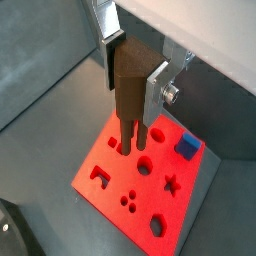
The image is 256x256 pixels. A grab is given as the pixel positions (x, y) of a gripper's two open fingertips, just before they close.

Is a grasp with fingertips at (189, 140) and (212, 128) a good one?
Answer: No

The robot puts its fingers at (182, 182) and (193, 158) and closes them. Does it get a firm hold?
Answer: No

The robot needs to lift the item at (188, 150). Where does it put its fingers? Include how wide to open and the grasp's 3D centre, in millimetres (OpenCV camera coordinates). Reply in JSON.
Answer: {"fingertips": [[172, 134], [202, 158]], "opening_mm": 75, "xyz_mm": [142, 31, 357]}

